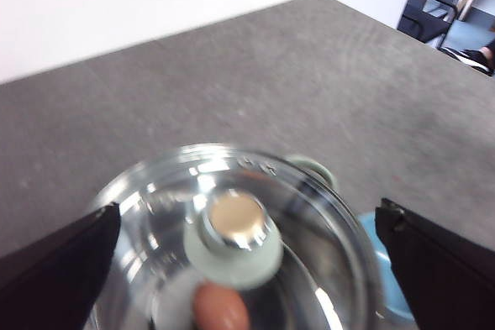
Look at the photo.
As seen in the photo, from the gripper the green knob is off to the left.
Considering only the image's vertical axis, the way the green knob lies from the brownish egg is up.
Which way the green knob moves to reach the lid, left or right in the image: right.
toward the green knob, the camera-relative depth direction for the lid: closer
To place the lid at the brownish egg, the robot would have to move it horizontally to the left in the image.
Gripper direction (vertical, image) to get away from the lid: up.
